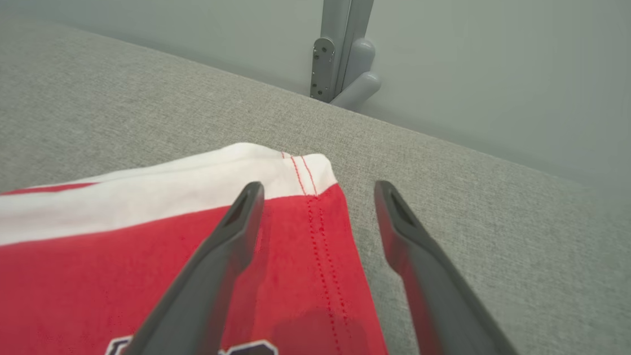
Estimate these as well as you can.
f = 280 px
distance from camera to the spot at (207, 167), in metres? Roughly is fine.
It's roughly 0.14 metres from the lens.

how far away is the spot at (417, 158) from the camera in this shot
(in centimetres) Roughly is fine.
20 centimetres.

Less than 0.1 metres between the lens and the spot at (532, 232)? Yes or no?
no

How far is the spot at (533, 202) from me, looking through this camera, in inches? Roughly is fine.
7 inches or so.

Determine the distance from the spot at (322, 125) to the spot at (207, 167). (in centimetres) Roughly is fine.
~9 centimetres

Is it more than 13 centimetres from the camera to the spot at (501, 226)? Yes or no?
yes

